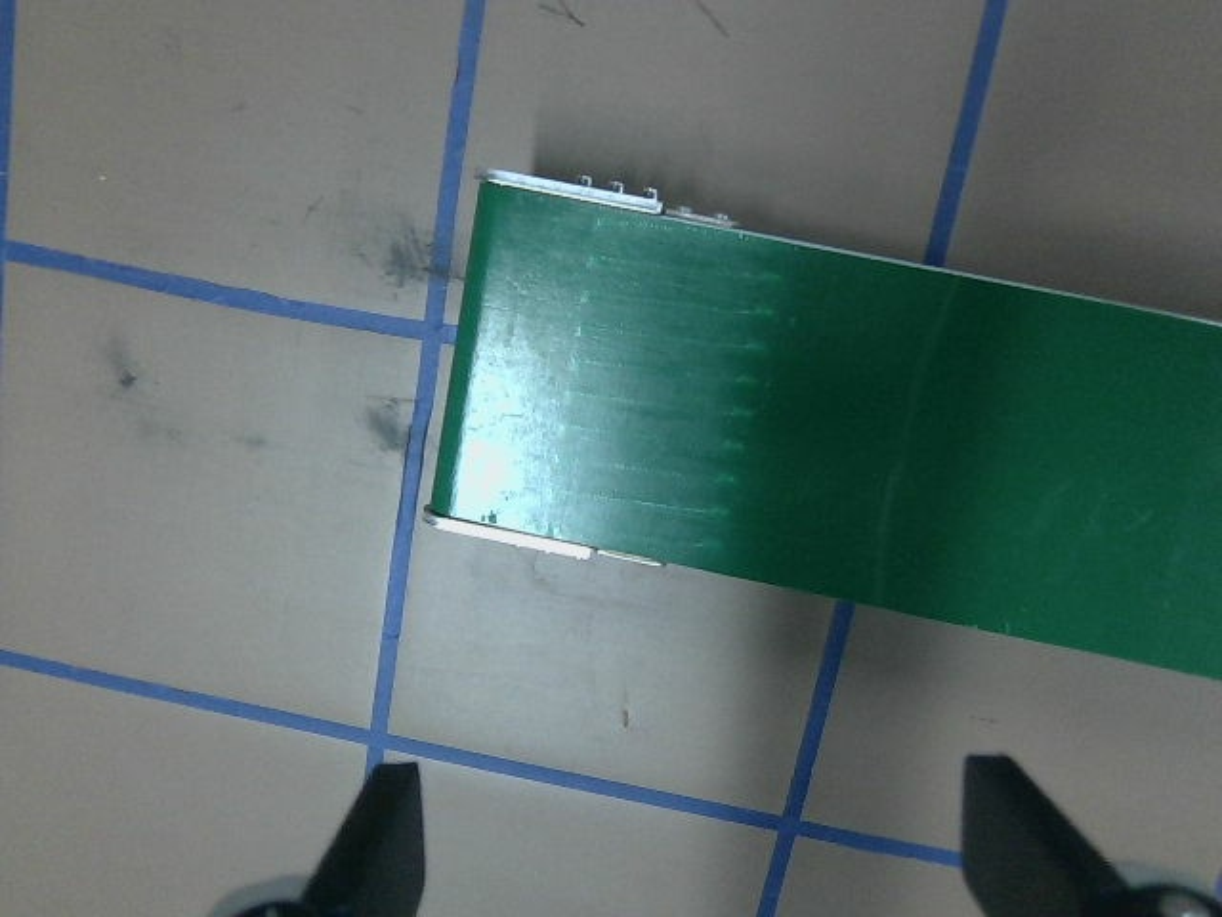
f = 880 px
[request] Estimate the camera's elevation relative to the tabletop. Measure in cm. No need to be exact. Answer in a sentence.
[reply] The camera is at 46 centimetres.
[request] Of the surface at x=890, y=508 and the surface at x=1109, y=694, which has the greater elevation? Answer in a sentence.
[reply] It's the surface at x=890, y=508.
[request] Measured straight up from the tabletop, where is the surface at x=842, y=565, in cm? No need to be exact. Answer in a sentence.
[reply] It's 7 centimetres up.
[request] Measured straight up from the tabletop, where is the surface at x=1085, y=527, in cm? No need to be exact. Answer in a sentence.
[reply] Its height is 7 centimetres.
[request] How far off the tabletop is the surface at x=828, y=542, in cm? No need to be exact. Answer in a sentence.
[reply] It's 7 centimetres up.
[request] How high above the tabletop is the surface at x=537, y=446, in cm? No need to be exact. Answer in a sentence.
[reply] It's 7 centimetres up.
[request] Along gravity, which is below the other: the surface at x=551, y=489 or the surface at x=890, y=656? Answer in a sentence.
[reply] The surface at x=890, y=656 is lower.
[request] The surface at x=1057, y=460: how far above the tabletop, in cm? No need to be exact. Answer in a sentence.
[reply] Its height is 7 centimetres.
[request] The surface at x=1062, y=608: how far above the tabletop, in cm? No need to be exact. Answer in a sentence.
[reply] Its height is 7 centimetres.
